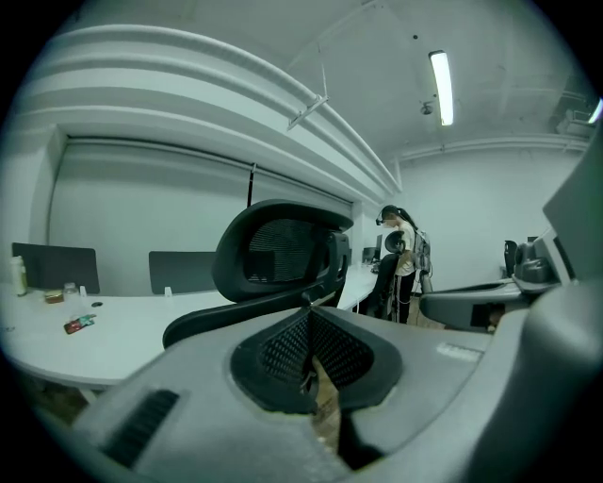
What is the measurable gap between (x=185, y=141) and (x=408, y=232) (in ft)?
6.404

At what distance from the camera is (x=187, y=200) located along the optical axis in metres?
0.848

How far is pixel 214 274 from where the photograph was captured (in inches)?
7.61

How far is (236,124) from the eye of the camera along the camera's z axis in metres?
0.835

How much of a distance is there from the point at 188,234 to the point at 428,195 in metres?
3.352

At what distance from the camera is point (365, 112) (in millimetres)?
1608

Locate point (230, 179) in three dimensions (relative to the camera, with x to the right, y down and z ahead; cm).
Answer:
(-61.2, -50.6, 106.2)

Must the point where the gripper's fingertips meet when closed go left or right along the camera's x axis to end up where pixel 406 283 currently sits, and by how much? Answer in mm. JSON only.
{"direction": "right", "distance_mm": 1053}

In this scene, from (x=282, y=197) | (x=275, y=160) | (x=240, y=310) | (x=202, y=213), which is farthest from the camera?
(x=282, y=197)

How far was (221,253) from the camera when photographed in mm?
200

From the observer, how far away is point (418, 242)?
1177 millimetres

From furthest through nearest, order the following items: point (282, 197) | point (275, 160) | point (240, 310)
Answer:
1. point (282, 197)
2. point (275, 160)
3. point (240, 310)

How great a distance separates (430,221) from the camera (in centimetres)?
200.4

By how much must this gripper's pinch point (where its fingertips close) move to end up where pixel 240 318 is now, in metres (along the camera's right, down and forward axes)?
(-0.093, 0.053, 0.060)

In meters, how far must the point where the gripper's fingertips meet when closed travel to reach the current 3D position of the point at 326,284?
0.140

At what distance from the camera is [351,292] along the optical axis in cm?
90.3

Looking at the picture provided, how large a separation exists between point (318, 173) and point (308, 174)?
6.03 inches

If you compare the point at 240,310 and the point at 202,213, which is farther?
the point at 202,213

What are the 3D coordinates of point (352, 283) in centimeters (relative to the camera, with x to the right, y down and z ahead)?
(40.5, 35.7, 111.0)

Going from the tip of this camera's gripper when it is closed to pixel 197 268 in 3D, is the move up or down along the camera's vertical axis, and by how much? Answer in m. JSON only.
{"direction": "down", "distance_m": 0.108}

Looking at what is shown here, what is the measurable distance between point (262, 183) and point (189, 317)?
1319mm

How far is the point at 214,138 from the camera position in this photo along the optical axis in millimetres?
794

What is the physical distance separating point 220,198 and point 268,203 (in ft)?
3.543

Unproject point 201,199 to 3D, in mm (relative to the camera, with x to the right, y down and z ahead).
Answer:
(-771, -306, 916)

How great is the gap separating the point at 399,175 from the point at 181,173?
9.996 feet

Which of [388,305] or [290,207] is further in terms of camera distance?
[388,305]

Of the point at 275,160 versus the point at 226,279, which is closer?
the point at 226,279
